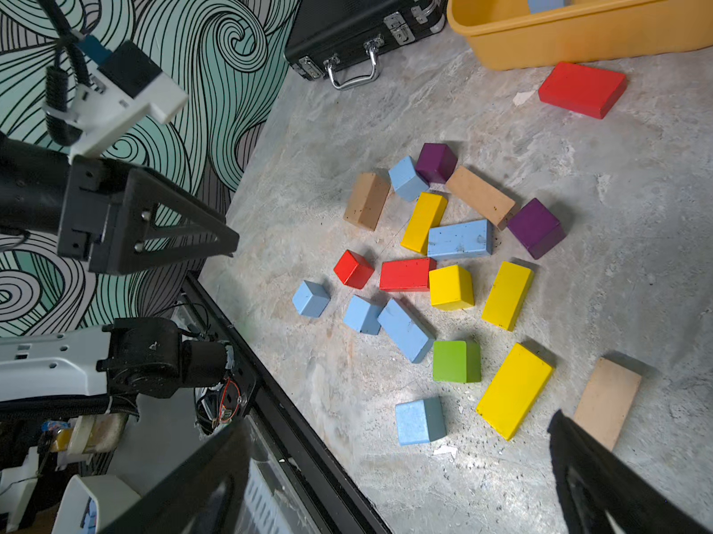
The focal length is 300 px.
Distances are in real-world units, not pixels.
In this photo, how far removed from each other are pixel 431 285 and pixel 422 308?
1.62 inches

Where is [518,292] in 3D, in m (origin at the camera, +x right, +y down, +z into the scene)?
(0.132, 0.019, 0.229)

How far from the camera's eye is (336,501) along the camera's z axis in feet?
0.984

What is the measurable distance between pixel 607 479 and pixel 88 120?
31.4cm

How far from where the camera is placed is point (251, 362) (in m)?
0.458

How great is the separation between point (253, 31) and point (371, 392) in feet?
2.398

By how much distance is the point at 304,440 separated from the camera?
355 mm

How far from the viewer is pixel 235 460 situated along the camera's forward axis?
0.096 meters

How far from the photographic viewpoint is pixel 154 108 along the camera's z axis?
0.773ft

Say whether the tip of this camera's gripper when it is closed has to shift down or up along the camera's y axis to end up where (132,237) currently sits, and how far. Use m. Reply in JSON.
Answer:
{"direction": "up", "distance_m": 0.068}

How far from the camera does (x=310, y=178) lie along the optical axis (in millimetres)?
488

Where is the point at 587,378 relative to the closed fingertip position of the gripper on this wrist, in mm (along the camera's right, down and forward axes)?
(151, 24, 100)

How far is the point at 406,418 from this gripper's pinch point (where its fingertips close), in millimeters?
169

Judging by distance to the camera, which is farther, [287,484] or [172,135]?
[172,135]

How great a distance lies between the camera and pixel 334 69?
510 millimetres

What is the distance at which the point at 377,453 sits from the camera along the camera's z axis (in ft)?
0.946

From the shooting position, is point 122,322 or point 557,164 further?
point 122,322

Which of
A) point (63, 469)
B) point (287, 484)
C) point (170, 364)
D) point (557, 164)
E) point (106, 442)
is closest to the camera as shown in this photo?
point (557, 164)

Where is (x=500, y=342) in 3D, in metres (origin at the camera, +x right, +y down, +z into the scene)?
(0.122, 0.059, 0.240)

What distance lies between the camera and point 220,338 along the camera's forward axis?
523 mm

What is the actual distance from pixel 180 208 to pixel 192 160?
0.511 metres

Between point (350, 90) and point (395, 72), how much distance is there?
0.289 feet

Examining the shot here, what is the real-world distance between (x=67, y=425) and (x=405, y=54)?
3.146ft

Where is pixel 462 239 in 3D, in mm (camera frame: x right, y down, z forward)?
(101, -24, 270)

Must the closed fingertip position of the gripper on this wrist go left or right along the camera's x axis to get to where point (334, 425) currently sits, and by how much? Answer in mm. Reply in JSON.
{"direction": "left", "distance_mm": 33}

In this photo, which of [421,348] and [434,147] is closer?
[421,348]

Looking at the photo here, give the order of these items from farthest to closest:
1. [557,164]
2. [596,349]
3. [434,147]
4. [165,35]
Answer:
[165,35]
[434,147]
[557,164]
[596,349]
